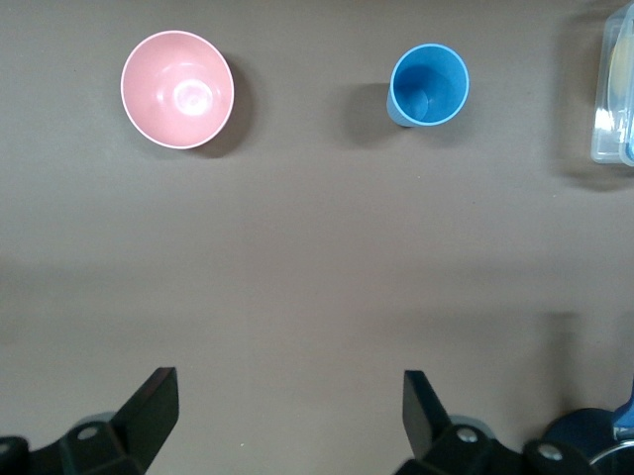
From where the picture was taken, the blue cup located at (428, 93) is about 19 inches away.
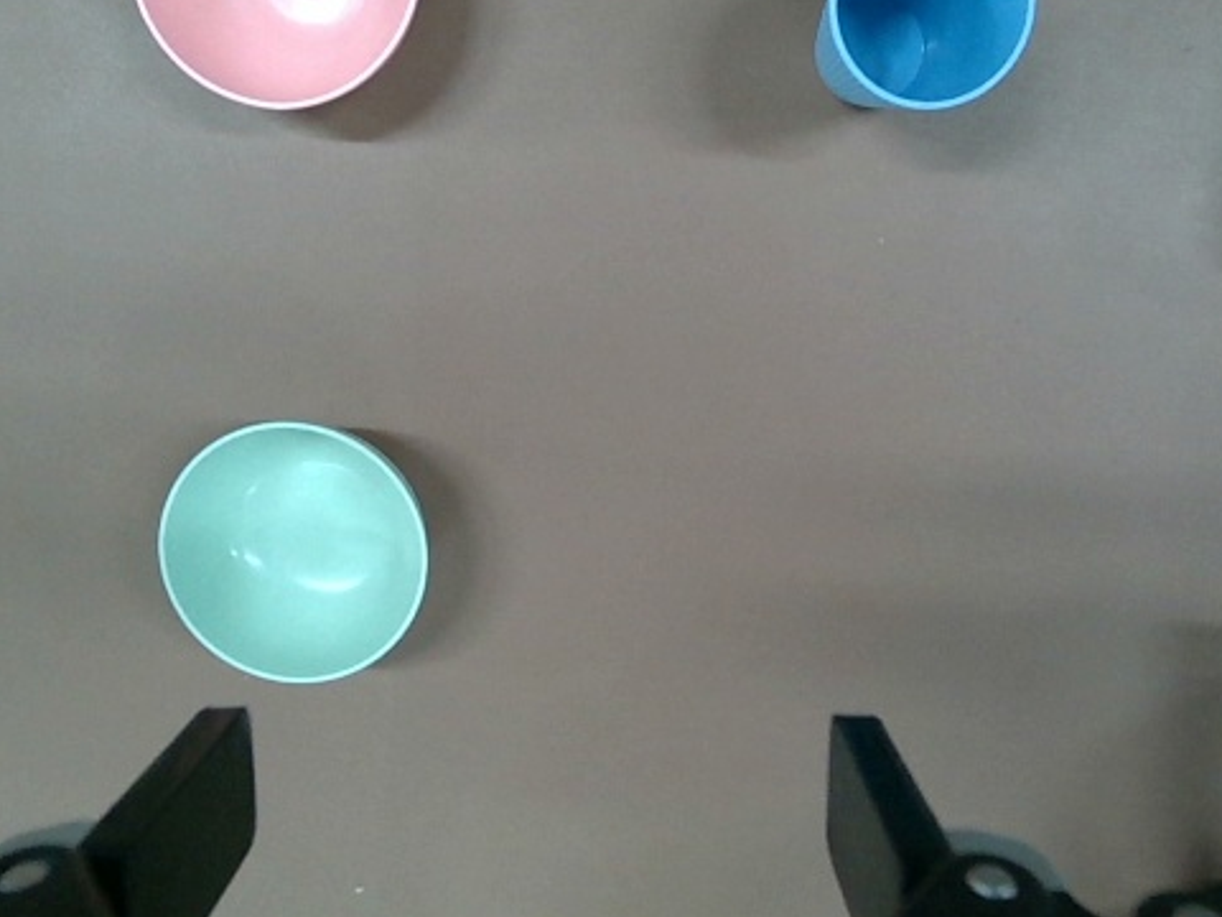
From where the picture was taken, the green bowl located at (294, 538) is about 21 inches away.
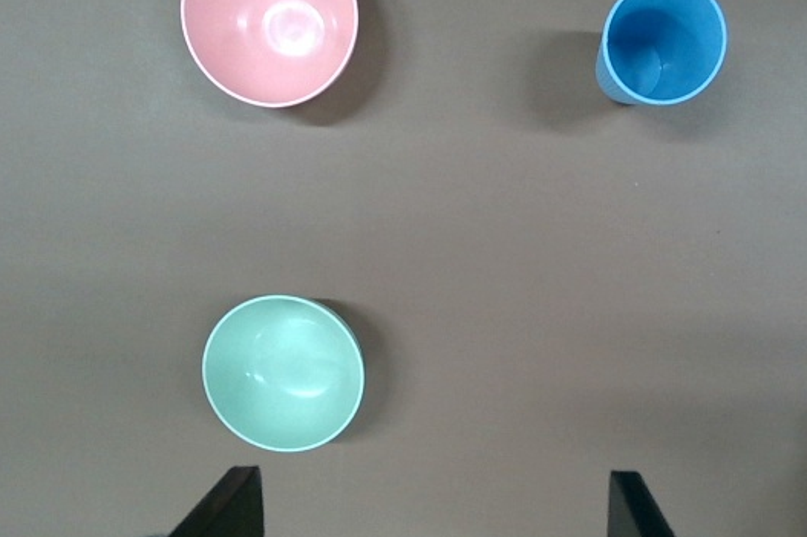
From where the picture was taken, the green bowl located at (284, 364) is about 21 inches away.
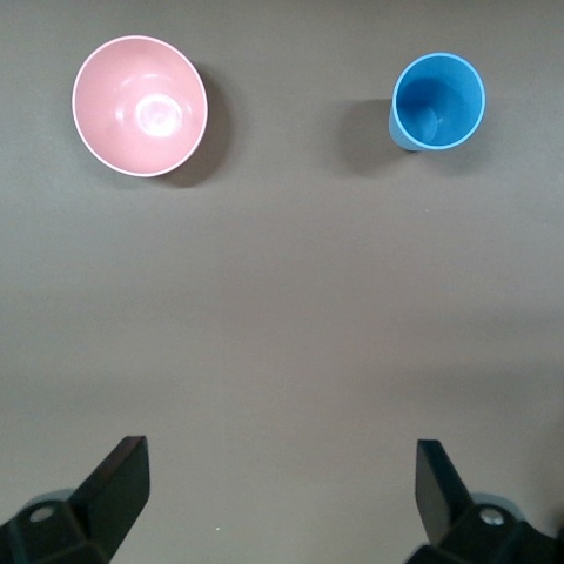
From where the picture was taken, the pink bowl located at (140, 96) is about 19 inches away.
